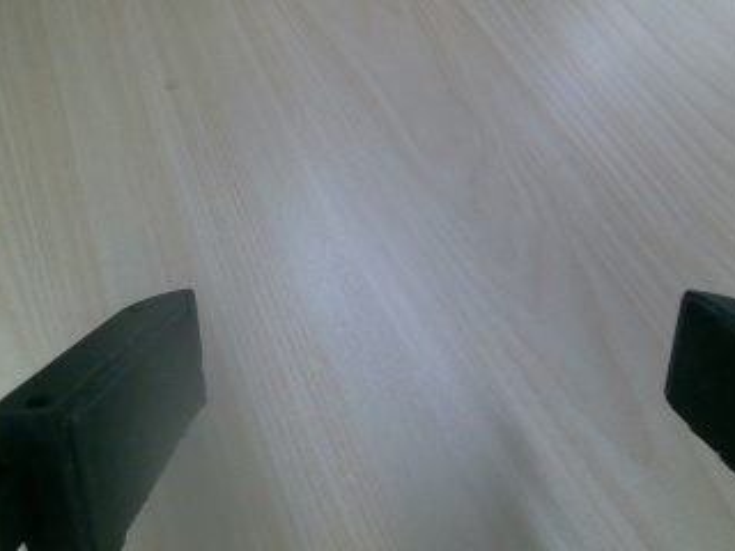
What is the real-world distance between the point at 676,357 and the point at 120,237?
0.557 feet

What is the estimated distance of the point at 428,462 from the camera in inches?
5.62

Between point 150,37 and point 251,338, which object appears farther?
point 150,37

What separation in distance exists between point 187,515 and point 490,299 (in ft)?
0.362

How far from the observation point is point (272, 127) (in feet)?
0.658

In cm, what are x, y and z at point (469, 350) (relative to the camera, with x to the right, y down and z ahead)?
(3.3, 2.4, 15.8)

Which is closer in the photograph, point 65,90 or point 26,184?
point 26,184

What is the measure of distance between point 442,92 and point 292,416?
14.5 centimetres

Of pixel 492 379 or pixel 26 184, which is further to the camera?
pixel 26 184

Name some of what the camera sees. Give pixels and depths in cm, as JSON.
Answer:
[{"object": "light wooden table", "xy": [421, 173], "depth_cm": 19.1}]

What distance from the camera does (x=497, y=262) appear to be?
17.3 centimetres

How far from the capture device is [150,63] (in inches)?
8.54

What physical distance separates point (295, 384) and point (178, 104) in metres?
0.128

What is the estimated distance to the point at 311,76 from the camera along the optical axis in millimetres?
214

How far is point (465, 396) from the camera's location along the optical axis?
0.497ft

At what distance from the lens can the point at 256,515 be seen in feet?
0.447

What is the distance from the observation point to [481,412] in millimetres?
149

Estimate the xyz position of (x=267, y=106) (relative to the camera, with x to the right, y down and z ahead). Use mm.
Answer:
(-41, -69, 206)
